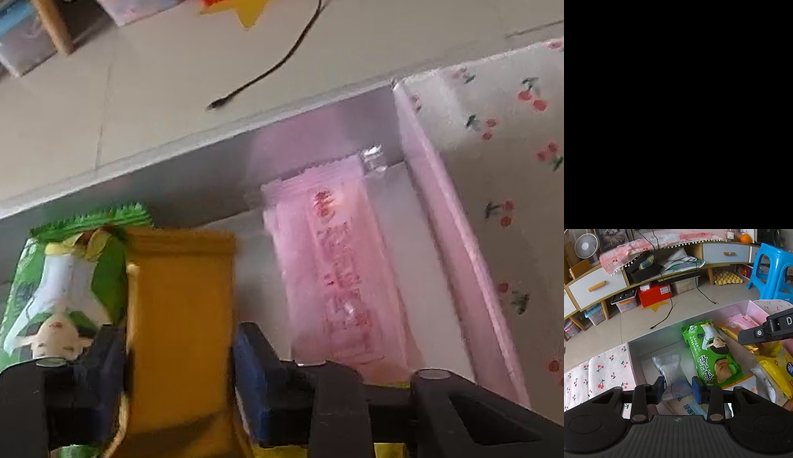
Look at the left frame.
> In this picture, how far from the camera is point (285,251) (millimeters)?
195 mm.
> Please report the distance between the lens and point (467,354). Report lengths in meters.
Somewhere near 0.182 m.
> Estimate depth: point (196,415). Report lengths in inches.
Looks like 4.9 in.
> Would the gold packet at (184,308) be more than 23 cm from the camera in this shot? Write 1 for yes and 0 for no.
0
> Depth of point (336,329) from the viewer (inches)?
I'd estimate 6.7 in.
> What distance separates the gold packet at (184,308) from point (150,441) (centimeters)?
I'd say 3.4 cm.
